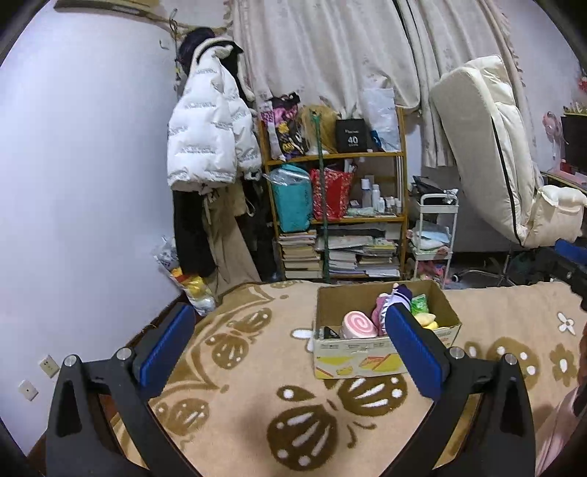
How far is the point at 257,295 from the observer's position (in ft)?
2.106

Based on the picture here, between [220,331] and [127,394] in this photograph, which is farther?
[220,331]

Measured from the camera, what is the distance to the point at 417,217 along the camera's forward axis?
103.8 centimetres

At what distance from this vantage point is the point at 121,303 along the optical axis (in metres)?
0.844

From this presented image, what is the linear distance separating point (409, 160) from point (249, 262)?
3.588ft

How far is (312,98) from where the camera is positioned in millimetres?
1073

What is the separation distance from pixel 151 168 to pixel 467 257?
206.6cm

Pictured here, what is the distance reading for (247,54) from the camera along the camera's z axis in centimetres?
99.3

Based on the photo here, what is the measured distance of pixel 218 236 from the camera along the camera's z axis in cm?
113.0

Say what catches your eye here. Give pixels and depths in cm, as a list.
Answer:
- patterned blanket (257, 396): 32.0 cm

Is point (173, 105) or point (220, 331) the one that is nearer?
point (220, 331)

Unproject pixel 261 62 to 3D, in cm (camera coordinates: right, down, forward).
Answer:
(-17.1, -104.9, 103.2)

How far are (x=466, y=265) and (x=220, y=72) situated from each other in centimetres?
186.4

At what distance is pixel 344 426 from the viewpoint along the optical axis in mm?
251

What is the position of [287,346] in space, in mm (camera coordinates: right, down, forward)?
(-7, 220, 430)

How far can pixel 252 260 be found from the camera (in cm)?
125.4

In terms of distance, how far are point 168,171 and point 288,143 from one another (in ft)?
1.897

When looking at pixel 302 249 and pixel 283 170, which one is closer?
pixel 283 170
